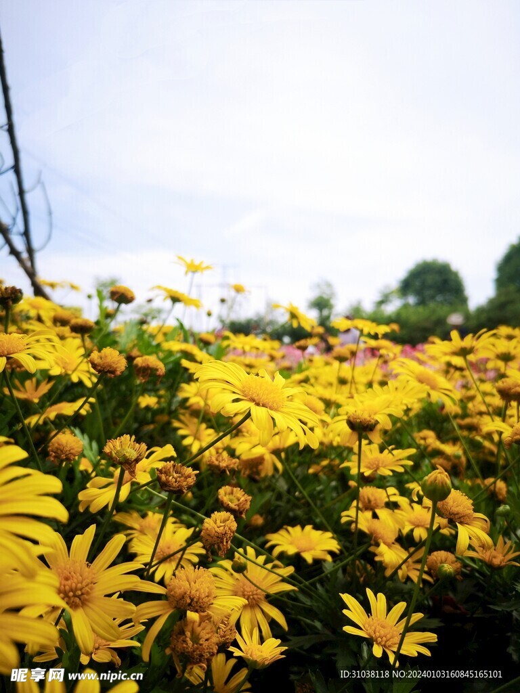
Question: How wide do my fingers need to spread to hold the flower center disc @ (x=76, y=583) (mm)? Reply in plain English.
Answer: It's about 17 mm across.

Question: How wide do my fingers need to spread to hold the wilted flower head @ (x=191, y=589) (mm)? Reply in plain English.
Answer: It's about 19 mm across.

